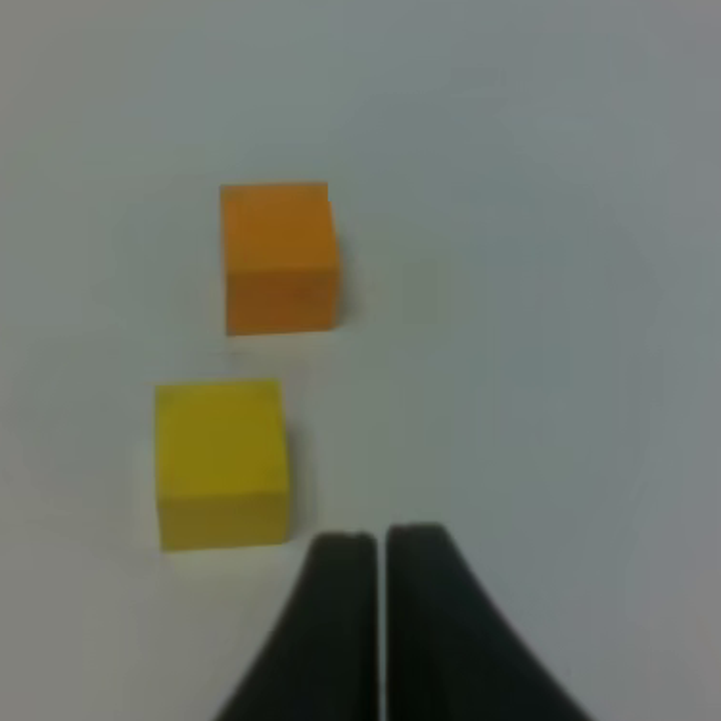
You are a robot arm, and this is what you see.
The direction the yellow cube at pixel (223, 461) must move sideways to be horizontally centred in the image is right.
From the yellow cube at pixel (223, 461), the spot where the orange block at pixel (279, 236) is lies, in the camera's frame, 1.4 cm right, 7.2 cm up and 5.7 cm forward.
